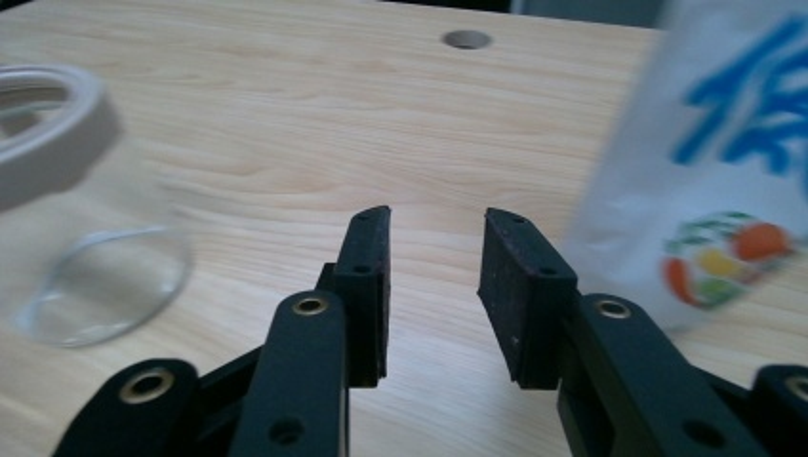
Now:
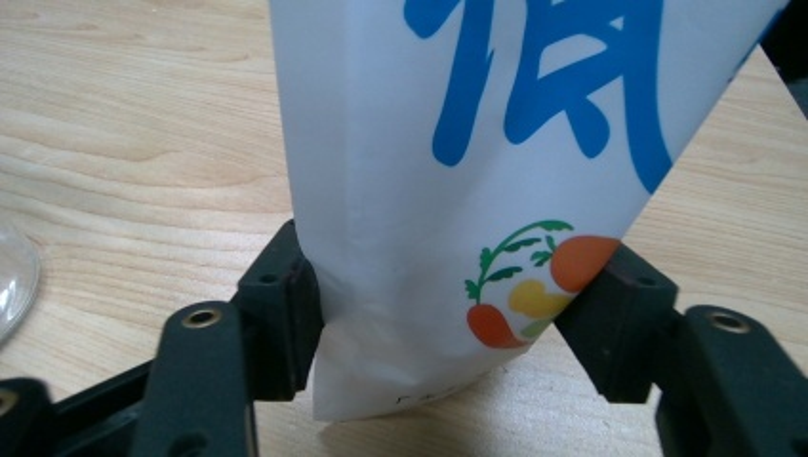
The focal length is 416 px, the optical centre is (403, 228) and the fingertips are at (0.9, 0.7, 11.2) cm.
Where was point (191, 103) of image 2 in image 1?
[276, 132]
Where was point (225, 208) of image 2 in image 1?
[310, 207]
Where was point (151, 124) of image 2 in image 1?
[248, 148]
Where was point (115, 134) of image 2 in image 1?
[223, 156]
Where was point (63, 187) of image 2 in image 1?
[193, 194]
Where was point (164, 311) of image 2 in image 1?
[276, 277]
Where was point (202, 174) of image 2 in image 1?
[291, 184]
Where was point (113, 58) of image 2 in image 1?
[213, 99]
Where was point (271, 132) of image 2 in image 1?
[338, 152]
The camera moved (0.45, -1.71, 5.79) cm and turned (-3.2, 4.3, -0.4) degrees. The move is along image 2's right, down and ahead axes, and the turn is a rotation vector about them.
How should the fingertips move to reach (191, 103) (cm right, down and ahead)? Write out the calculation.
Same point in image 1: (276, 132)
Lens distortion: small
With the camera's turn undone = (276, 132) rotated by (3.2, -4.3, 0.4) degrees = (240, 103)
Shift in x = 240 - 191 = 49 px
Pixels from centre = 240 - 403 = -163 px
Depth = (focal length * move right - pixels from centre * move ahead) / shift = (416 * 0.45 - (-163) * 5.79) / 49 = (187.2 - (-943.77)) / 49 = 1130.97 / 49 = 23.1 cm
Right of the camera = (x - centre x) * depth / focal length = (191 - 403) * 23.1 / 416 = -11.8 cm
Down from the camera = (y - centre y) * depth / focal length = (103 - 228) * 23.1 / 416 = -6.9 cm
From the fingertips = (right, down, depth) - fingertips = (-11.8, -6.9, 23.1) - (0.9, 0.7, 11.2) = (-12.7, -7.6, 11.9) cm
Between the fingers? no
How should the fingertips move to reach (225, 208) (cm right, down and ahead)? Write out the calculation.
Same point in image 1: (310, 207)
Lens distortion: small
With the camera's turn undone = (310, 207) rotated by (3.2, -4.3, 0.4) degrees = (276, 182)
Shift in x = 276 - 225 = 51 px
Pixels from centre = 276 - 403 = -127 px
Depth = (focal length * move right - pixels from centre * move ahead) / shift = (416 * 0.45 - (-127) * 5.79) / 51 = (187.2 - (-735.33)) / 51 = 922.53 / 51 = 18.1 cm
Right of the camera = (x - centre x) * depth / focal length = (225 - 403) * 18.1 / 416 = -7.7 cm
Down from the camera = (y - centre y) * depth / focal length = (208 - 228) * 18.1 / 416 = -0.9 cm
From the fingertips = (right, down, depth) - fingertips = (-7.7, -0.9, 18.1) - (0.9, 0.7, 11.2) = (-8.6, -1.6, 6.9) cm
Between the fingers? no
